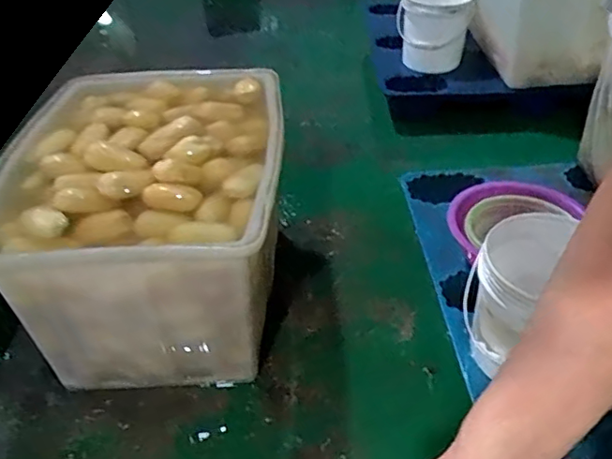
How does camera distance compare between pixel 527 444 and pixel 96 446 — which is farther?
pixel 96 446

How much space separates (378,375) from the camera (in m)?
1.422

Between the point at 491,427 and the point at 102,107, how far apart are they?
57.96 inches

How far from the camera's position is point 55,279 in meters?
1.154

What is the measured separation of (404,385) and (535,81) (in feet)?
5.017

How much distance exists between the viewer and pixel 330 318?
1.564m

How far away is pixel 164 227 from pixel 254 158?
13.08 inches

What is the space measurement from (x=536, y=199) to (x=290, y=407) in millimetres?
820

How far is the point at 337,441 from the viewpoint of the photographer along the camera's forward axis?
1.315 m

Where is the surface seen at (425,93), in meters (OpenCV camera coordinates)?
(0.485, -0.552, 2.339)

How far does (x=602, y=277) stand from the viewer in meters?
0.343

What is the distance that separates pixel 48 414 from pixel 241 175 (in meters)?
0.744

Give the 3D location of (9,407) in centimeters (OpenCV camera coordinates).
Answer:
(-71.8, 43.1, 142.0)

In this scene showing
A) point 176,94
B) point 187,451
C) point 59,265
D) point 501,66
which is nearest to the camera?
point 59,265

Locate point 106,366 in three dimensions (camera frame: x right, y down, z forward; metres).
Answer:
(-0.445, 0.306, 1.303)

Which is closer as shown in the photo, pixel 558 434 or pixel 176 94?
pixel 558 434

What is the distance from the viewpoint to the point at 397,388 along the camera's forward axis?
1.390m

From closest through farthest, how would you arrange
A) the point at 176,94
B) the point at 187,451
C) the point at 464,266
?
1. the point at 187,451
2. the point at 464,266
3. the point at 176,94

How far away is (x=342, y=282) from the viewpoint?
1636mm

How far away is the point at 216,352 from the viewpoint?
132.3 centimetres

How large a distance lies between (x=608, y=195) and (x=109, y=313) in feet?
3.402

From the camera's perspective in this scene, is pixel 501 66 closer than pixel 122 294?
No

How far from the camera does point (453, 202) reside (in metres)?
1.464
